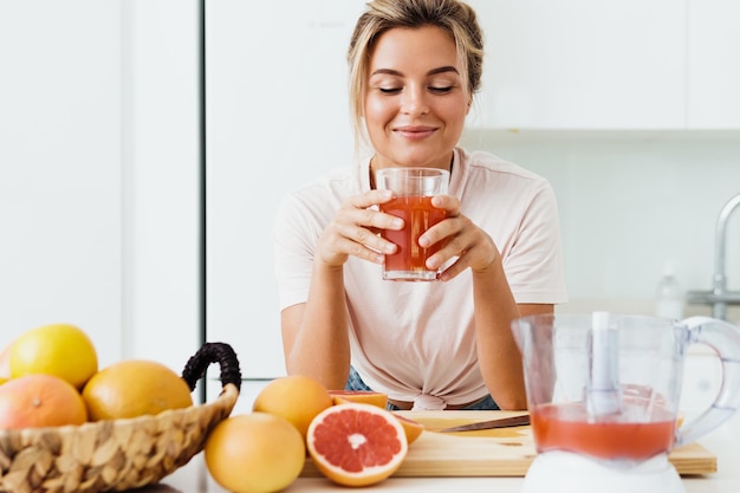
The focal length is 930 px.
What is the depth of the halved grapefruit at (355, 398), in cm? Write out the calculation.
Endpoints: (330, 395), (387, 401)
Real size ≈ 6.9 cm
Size in the image = √((387 - 330)² + (401 - 395)²) = 57 px
Distance from the camera = focal length × real size / size in the image = 930 × 6.9 / 57 = 112.6 cm
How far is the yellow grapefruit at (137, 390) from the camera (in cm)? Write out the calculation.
Endpoints: (82, 398), (187, 383)
Real size ≈ 9.3 cm
Size in the image = √((187 - 82)² + (398 - 383)²) = 106 px
Distance from the camera = focal length × real size / size in the image = 930 × 9.3 / 106 = 81.6 cm
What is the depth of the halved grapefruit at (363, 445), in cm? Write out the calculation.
Endpoints: (306, 443), (408, 443)
Real size ≈ 10.1 cm
Size in the image = 408 - 306 = 102 px
Distance from the camera = focal length × real size / size in the image = 930 × 10.1 / 102 = 92.1 cm
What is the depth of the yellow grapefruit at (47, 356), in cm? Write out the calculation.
Endpoints: (7, 356), (97, 356)
Real size ≈ 8.3 cm
Size in the image = 97 - 7 = 90 px
Distance from the camera = focal length × real size / size in the image = 930 × 8.3 / 90 = 85.8 cm
